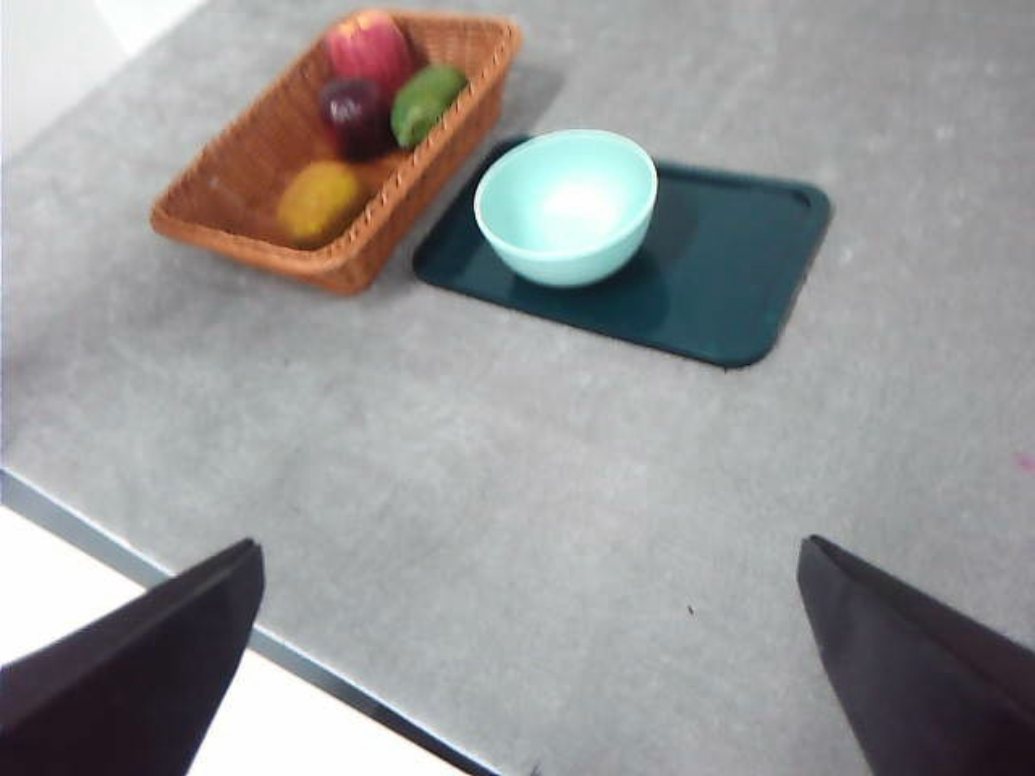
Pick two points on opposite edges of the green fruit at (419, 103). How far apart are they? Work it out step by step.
Physical span ≈ 7.2 cm
Endpoints: (394, 136), (449, 66)
Span in the image = √((449 − 394)² + (136 − 66)²) = 89 px
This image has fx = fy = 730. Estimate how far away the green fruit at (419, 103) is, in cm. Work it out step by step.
Depth = focal length × physical span / span in the image = 730 × 7.2 / 89 = 59.1 cm
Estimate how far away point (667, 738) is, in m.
0.34
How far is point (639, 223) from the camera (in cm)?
44.6
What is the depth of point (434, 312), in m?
0.52
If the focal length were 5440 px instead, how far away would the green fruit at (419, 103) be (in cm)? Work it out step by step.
Depth = focal length × physical span / span in the image = 5440 × 7.2 / 89 = 440.1 cm
